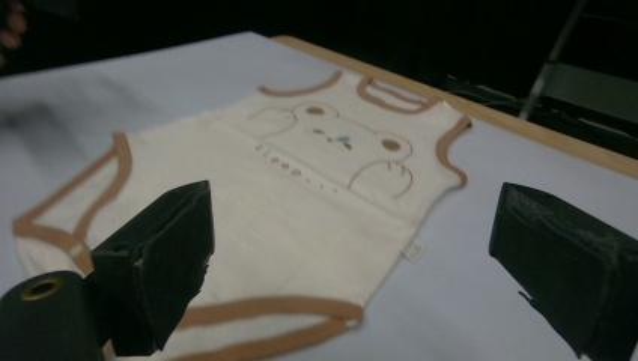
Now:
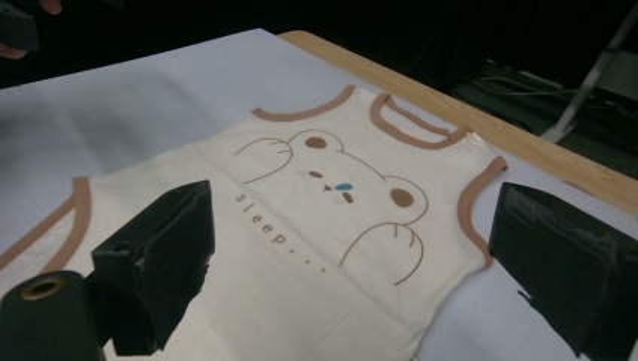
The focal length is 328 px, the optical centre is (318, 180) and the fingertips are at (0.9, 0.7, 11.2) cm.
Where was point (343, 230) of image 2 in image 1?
[347, 166]
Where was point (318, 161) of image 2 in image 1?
[319, 123]
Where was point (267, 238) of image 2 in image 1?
[285, 172]
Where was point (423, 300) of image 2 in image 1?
[416, 205]
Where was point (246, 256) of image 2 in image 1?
[270, 184]
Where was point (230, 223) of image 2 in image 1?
[254, 164]
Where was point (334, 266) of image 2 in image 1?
[344, 188]
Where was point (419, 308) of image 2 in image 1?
[413, 210]
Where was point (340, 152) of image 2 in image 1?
[337, 117]
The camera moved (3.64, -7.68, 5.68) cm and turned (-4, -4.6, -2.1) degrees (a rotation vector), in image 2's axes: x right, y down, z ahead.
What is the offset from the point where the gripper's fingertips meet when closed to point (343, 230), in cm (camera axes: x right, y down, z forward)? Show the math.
Match in image 1: (347, 166)
Lens distortion: small
With the camera's turn undone = (347, 166) rotated by (4, 4.6, 2.1) degrees = (375, 144)
Parallax in y = 144 - 230 = -86 px
Pixels from centre = 144 - 180 = -36 px
Depth = (focal length · move down - pixels from centre · move ahead) / parallax = (328 · (-7.68) - (-36) · 5.68) / (-86) = (-2519.04 - (-204.48)) / (-86) = -2314.56 / (-86) = 26.9 cm
Right of the camera = (x - centre x) · depth / focal length = (343 - 318) · 26.9 / 328 = 2.1 cm
Down from the camera = (y - centre y) · depth / focal length = (230 - 180) · 26.9 / 328 = 4.1 cm
Offset = (right, down, depth) - fingertips = (2.1, 4.1, 26.9) - (0.9, 0.7, 11.2) = (1.2, 3.4, 15.7) cm
Is that point where the fingertips would close? no
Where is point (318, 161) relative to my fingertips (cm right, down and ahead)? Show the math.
Match in image 1: (319, 123)
Lens distortion: small
With the camera's turn undone = (319, 123) rotated by (4, 4.6, 2.1) degrees = (348, 99)
Parallax in y = 99 - 161 = -62 px
Pixels from centre = 99 - 180 = -81 px
Depth = (focal length · move down - pixels from centre · move ahead) / parallax = (328 · (-7.68) - (-81) · 5.68) / (-62) = (-2519.04 - (-460.08)) / (-62) = -2058.96 / (-62) = 33.2 cm
Right of the camera = (x - centre x) · depth / focal length = (318 - 318) · 33.2 / 328 = 0.0 cm
Down from the camera = (y - centre y) · depth / focal length = (161 - 180) · 33.2 / 328 = -1.9 cm
Offset = (right, down, depth) - fingertips = (0.0, -1.9, 33.2) - (0.9, 0.7, 11.2) = (-0.9, -2.6, 22.0) cm
Is that point where the fingertips would close? no
